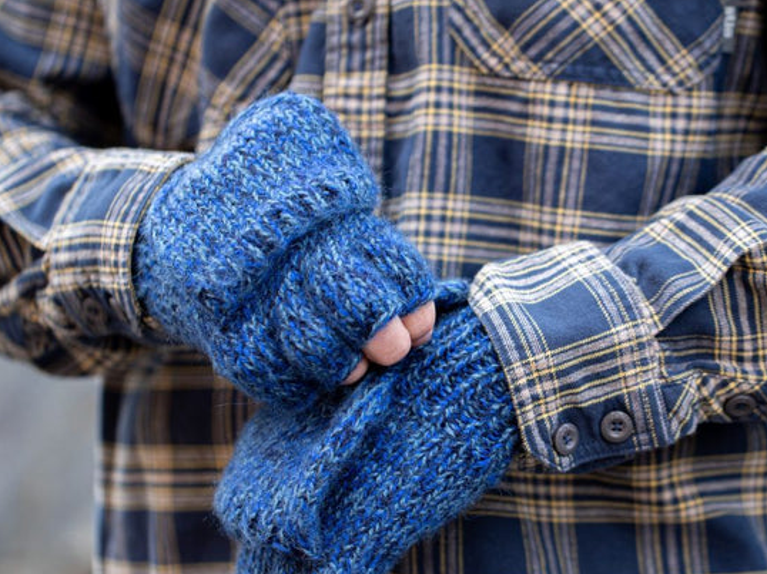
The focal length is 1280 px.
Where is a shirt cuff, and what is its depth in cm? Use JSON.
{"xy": [578, 356], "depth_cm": 54.0}
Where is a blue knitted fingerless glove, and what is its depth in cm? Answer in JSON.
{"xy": [358, 487], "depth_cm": 52.6}
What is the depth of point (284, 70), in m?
0.637
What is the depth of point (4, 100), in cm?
68.3
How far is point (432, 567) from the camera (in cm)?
59.9
